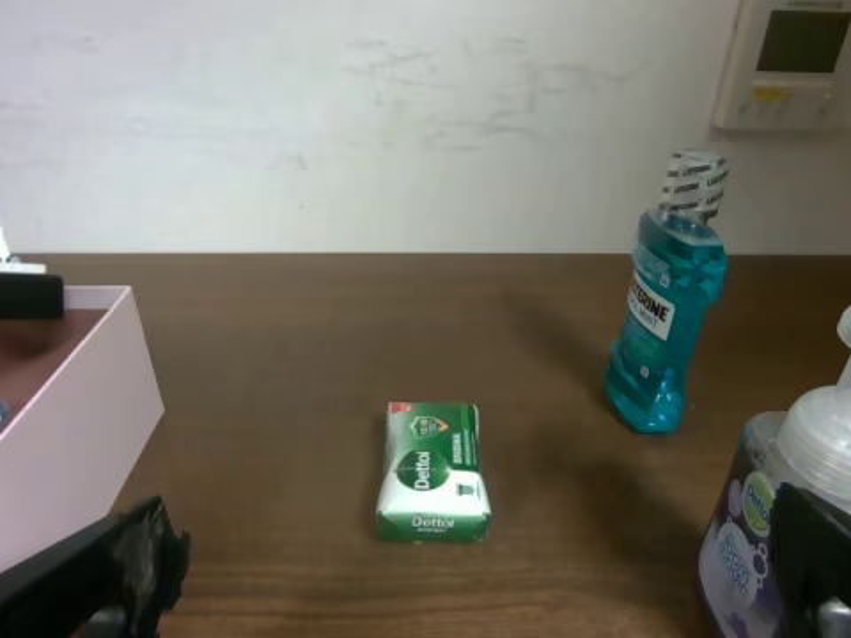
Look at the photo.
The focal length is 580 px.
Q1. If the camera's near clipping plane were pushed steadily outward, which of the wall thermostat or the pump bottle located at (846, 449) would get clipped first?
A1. the pump bottle

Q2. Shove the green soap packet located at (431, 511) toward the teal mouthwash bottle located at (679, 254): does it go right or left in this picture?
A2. right

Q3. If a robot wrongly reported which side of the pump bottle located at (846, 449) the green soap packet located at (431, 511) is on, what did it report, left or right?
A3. right

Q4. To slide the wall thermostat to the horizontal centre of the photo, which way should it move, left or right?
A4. left

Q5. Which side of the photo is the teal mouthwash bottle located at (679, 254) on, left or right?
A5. right

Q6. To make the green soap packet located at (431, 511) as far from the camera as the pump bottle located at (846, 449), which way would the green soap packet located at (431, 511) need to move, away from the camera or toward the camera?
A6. toward the camera

